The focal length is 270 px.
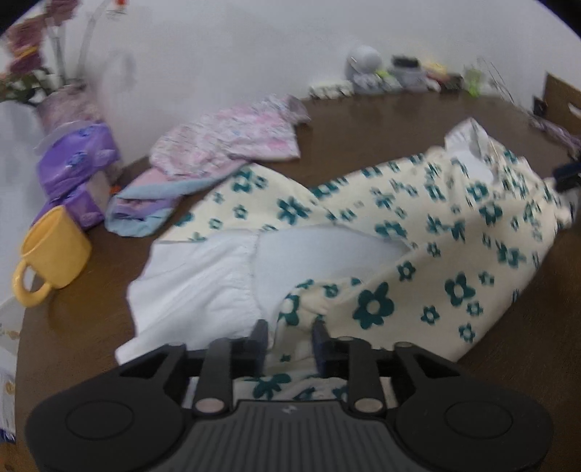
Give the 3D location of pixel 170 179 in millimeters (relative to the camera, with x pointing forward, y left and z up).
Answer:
(340, 167, 117)

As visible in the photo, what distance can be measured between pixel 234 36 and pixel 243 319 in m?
0.58

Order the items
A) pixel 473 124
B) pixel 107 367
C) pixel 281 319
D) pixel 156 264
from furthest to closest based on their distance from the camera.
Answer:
pixel 473 124, pixel 156 264, pixel 107 367, pixel 281 319

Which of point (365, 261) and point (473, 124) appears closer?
point (365, 261)

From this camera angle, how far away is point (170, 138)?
397 mm

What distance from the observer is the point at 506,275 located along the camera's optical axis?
0.569 ft

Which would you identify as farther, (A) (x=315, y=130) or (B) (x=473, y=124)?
(A) (x=315, y=130)

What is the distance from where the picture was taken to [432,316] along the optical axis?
0.17 m

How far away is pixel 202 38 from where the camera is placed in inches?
15.66

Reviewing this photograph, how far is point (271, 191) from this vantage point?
10.18 inches

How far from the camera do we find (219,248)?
254 mm

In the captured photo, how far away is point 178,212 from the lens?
32.5 cm

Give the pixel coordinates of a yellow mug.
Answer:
(51, 251)

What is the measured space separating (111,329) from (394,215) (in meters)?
0.30

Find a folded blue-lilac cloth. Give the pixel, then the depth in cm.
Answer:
(145, 207), 30.8 cm

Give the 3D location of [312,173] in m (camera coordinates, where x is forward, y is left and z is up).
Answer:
(0.336, -0.029, 0.116)

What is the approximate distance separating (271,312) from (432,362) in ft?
0.46

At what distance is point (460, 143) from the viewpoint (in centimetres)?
31.1

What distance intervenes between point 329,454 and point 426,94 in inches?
31.47

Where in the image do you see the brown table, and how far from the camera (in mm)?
[381, 131], 405 mm

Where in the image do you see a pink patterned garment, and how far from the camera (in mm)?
(232,142), 370 mm
